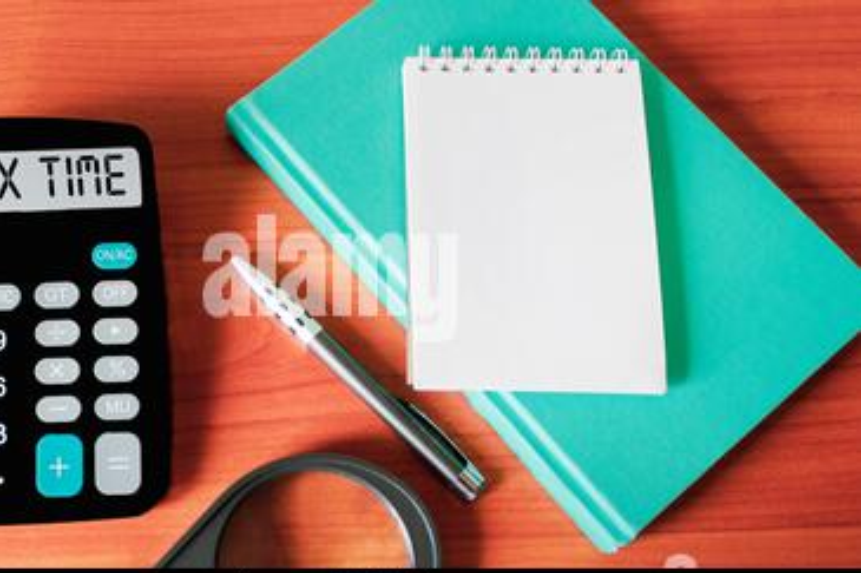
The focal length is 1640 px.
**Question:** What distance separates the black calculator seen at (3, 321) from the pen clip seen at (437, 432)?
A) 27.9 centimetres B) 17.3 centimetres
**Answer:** B)

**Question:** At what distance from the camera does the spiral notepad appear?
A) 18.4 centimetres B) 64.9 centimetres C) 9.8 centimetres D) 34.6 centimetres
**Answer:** B)

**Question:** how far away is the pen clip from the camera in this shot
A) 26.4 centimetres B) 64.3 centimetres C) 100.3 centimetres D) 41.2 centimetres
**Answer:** B)

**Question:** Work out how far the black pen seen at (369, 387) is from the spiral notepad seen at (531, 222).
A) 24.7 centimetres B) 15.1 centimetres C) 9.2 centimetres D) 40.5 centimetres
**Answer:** C)

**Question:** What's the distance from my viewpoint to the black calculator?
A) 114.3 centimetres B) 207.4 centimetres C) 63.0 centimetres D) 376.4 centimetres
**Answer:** C)

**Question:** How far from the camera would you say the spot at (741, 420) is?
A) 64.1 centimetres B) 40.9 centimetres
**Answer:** A)

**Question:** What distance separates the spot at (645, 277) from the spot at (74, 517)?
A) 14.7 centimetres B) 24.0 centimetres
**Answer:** B)

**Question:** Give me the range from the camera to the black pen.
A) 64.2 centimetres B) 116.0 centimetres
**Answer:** A)

